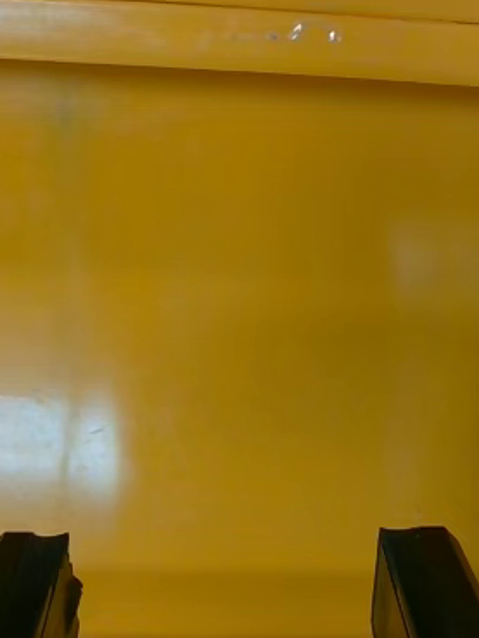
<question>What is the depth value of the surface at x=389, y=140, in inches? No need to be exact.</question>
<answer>The camera is 9 in from the surface at x=389, y=140.</answer>
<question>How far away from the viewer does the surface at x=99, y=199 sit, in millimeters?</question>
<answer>Depth: 239 mm.</answer>
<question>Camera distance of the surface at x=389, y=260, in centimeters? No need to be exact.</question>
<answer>Around 26 cm.</answer>
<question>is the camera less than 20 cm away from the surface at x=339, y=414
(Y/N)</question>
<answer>N</answer>
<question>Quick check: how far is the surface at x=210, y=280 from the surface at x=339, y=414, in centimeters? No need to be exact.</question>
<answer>approx 8 cm</answer>
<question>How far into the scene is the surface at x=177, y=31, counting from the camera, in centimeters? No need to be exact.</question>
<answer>Around 16 cm.</answer>
